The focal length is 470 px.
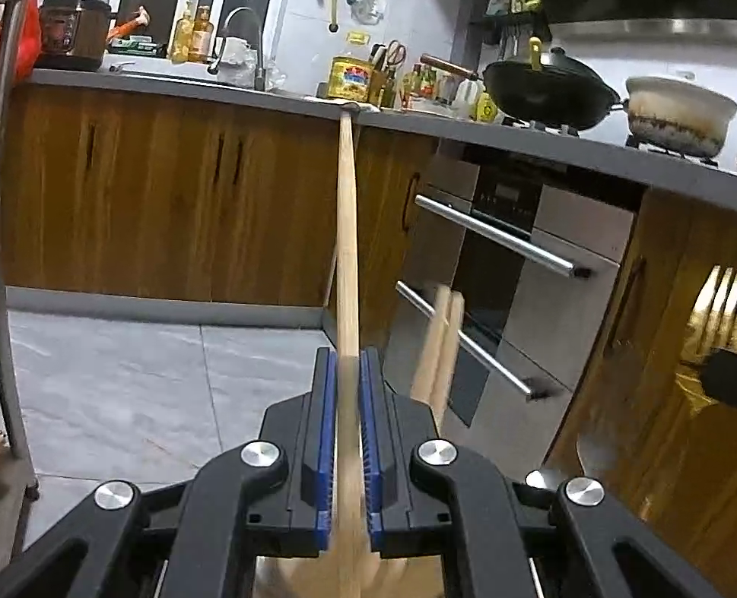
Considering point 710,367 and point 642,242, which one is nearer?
point 710,367

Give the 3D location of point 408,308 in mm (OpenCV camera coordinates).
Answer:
(97, 23, 1145)

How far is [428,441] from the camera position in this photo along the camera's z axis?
86 mm

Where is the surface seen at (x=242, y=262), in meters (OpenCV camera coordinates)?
(-0.409, -0.115, 1.482)

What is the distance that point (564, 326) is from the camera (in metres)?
0.692

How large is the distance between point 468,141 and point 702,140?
0.474 m

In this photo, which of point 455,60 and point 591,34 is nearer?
point 591,34

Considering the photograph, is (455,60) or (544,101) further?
(455,60)

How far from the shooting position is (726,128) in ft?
2.180

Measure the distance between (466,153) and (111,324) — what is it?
1197 millimetres

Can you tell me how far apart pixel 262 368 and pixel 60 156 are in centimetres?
89.4

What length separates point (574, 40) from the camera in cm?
126.6

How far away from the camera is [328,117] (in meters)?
1.388

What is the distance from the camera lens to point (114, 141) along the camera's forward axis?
1.171 m

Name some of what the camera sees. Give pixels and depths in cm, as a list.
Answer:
- black wok (551, 86): 94.4 cm
- long wooden chopstick (347, 238): 15.5 cm
- built-in oven (509, 276): 81.4 cm

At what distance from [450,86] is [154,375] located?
1.475 metres

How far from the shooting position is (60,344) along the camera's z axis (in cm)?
118.0

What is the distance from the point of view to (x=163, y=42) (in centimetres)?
163.5
